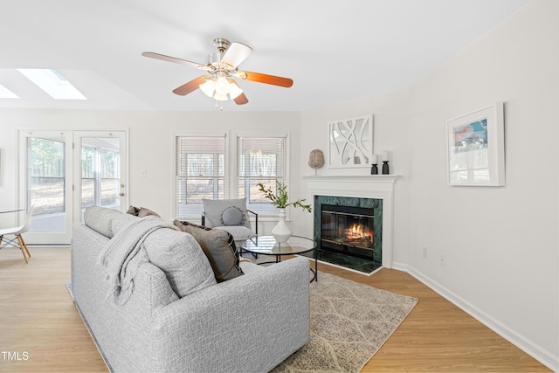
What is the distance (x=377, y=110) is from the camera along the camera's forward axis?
3.53 m

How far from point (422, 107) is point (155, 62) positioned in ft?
9.59

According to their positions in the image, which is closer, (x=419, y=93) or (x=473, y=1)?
(x=473, y=1)

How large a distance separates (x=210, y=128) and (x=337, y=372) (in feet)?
12.6

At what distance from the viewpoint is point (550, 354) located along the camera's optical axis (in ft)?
5.36

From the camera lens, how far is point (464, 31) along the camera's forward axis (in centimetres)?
210

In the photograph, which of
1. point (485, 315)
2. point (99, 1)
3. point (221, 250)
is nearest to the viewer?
point (221, 250)

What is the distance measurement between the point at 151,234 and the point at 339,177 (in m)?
2.95

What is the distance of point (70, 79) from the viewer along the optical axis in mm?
3641

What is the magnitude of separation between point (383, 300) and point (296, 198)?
226cm

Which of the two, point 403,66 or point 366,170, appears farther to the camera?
point 366,170

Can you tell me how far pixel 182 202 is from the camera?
175 inches

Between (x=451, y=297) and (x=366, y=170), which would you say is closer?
(x=451, y=297)

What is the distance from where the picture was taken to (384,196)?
11.3 ft

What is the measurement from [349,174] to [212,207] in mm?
2086

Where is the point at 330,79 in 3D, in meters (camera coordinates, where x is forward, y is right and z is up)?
(3.10, 0.61, 1.27)

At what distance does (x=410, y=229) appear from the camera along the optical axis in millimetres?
3207

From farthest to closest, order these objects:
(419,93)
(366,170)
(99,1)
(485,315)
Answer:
1. (366,170)
2. (419,93)
3. (485,315)
4. (99,1)

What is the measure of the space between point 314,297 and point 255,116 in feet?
9.98

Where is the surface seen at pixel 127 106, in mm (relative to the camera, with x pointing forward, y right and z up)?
(4211, -2449, 1299)

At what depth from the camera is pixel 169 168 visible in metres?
4.40

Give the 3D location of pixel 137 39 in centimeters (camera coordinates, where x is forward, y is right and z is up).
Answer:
(221, -121, 125)

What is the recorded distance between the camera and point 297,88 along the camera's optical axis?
3391 mm
